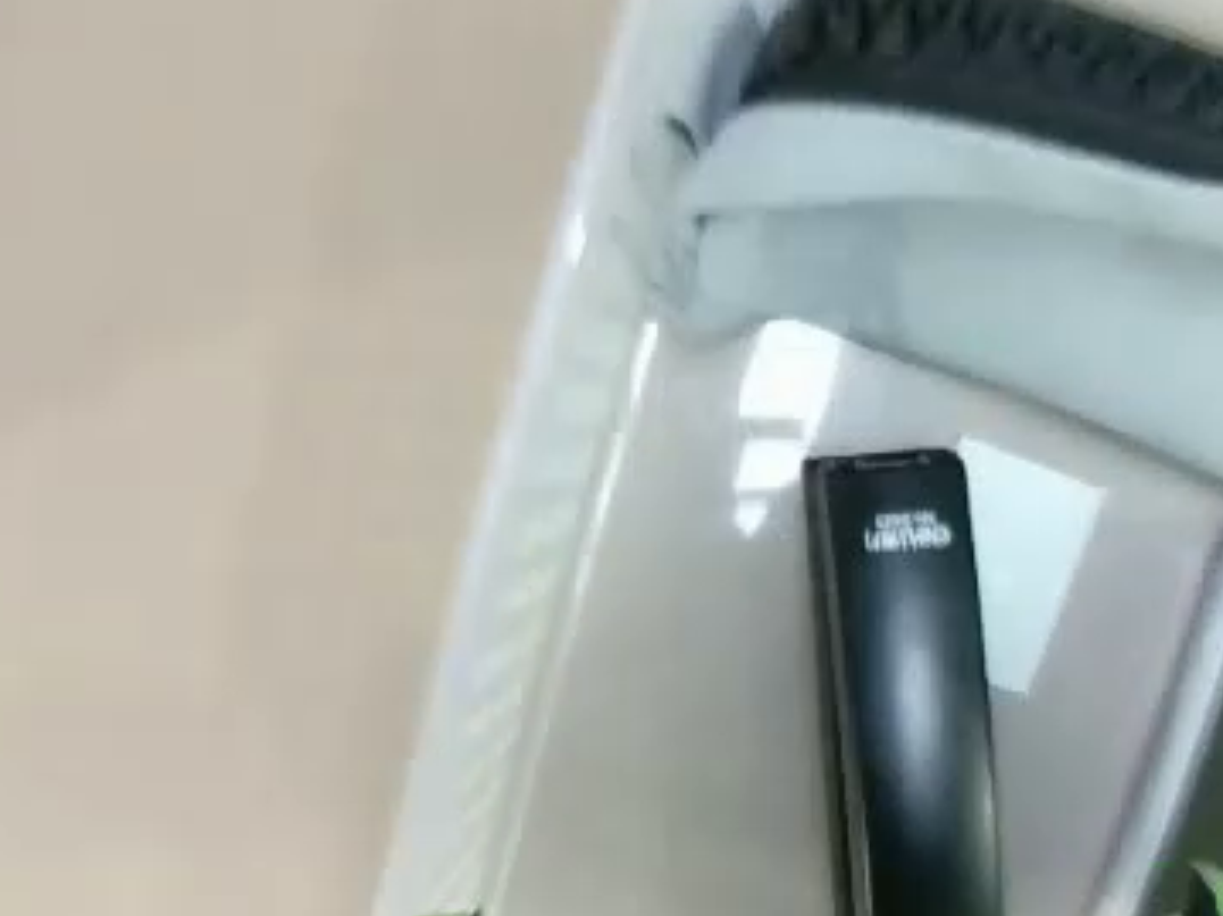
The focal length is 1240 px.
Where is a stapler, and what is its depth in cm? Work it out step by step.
Position in the image: (904, 747)
Endpoints: (827, 741), (990, 728)
Span in the image = sqrt((990 - 827)^2 + (741 - 728)^2) = 164 px
Actual span: about 3.4 cm
Distance = focal length * actual span / span in the image = 1240 * 3.4 / 164 = 25.7 cm
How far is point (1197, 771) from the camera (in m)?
0.257
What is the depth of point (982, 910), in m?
0.258
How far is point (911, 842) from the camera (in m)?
0.253
